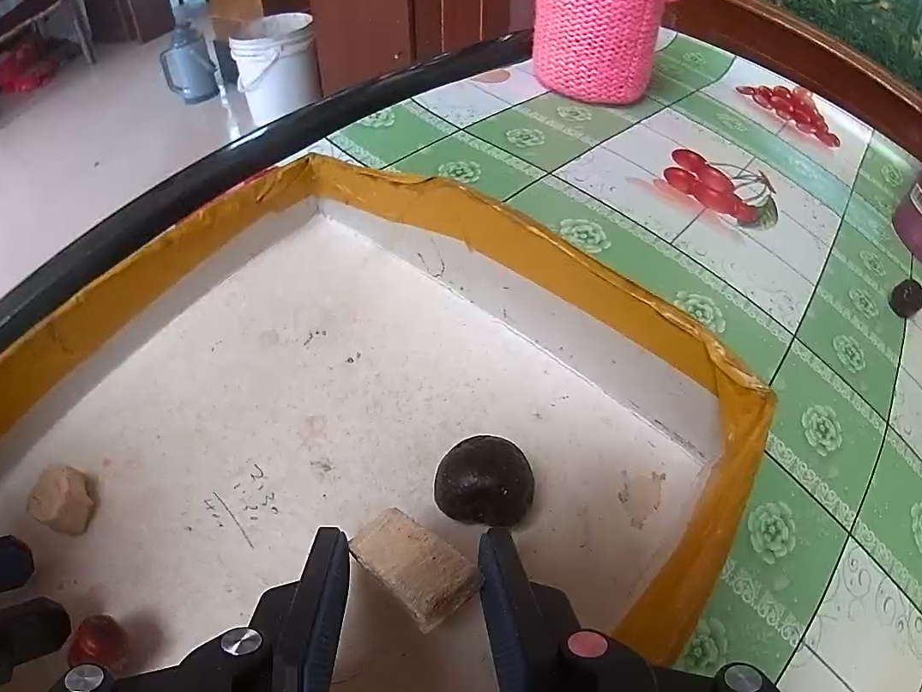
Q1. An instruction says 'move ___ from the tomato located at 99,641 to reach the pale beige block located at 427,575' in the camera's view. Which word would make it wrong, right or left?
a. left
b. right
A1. a

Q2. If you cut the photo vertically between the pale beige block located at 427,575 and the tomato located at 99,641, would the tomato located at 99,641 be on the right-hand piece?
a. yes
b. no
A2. b

